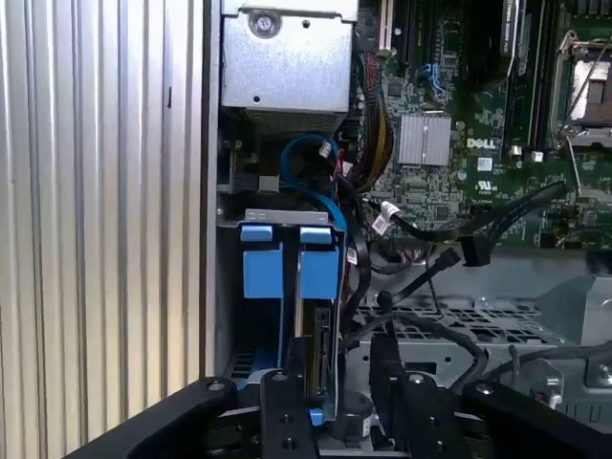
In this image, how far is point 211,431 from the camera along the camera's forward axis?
0.101m

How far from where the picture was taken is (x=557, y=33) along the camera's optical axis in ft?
1.055

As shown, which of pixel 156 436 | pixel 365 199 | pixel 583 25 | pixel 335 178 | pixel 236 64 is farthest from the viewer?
pixel 583 25

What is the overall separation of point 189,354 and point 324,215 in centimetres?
24.1

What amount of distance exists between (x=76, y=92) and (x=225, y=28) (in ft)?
0.759

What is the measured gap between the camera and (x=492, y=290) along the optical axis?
363 mm

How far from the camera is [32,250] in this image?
0.348 metres

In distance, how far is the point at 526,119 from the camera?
30.6cm

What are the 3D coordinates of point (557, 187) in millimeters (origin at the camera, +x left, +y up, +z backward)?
(-141, 26, -210)

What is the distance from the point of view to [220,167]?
0.206m

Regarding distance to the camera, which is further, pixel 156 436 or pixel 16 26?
pixel 16 26

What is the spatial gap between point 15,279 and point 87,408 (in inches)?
5.57

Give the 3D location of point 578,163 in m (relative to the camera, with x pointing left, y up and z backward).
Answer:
(-0.246, 0.064, -0.339)

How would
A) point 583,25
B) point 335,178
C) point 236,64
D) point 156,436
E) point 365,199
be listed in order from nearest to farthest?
point 156,436 → point 236,64 → point 335,178 → point 365,199 → point 583,25

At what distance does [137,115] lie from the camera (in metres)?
0.341

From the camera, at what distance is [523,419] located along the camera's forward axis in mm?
93

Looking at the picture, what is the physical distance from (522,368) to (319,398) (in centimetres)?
13.8

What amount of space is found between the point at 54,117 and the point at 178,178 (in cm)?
12.1

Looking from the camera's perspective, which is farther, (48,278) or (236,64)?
(48,278)

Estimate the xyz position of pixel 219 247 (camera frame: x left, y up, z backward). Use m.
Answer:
(0.046, -0.007, -0.200)

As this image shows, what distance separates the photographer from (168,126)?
344 millimetres

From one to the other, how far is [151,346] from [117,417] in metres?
0.080
